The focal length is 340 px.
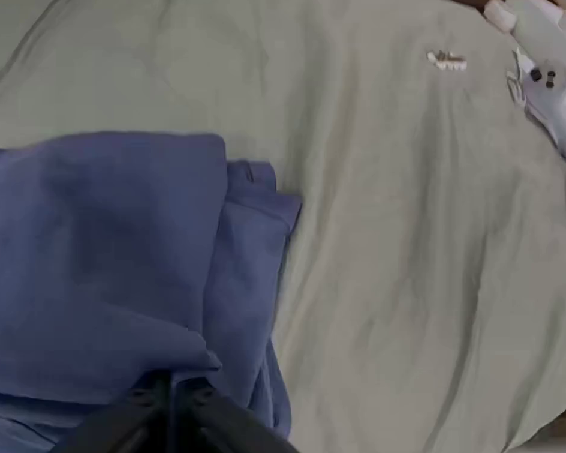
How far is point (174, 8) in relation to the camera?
0.265 metres

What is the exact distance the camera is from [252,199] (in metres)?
0.178

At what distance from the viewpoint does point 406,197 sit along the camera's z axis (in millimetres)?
201

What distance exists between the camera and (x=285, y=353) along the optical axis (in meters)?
0.149

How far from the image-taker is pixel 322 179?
0.640 feet

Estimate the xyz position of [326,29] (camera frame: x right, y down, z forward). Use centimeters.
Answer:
(4.9, -17.0, 27.4)

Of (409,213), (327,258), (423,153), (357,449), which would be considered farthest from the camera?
(423,153)

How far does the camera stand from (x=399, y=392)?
0.151m

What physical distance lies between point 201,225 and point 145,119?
0.295 feet

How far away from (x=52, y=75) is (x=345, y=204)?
0.237 meters

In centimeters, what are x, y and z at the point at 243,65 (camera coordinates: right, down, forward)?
(-2.3, -11.8, 23.4)

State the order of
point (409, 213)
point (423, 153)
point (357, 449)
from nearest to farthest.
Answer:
1. point (357, 449)
2. point (409, 213)
3. point (423, 153)

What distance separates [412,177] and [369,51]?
12.9 cm

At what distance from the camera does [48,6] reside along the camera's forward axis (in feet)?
0.856

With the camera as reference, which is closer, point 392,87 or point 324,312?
point 324,312

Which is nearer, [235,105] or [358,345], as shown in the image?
[358,345]

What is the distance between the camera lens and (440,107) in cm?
25.0

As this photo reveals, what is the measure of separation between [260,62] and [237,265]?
0.159 meters

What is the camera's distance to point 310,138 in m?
0.208

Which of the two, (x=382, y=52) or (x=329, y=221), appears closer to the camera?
(x=329, y=221)

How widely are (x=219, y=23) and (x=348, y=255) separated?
0.219 m

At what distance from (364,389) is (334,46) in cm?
24.6

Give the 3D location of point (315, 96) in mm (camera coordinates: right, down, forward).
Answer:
(26, -87, 227)
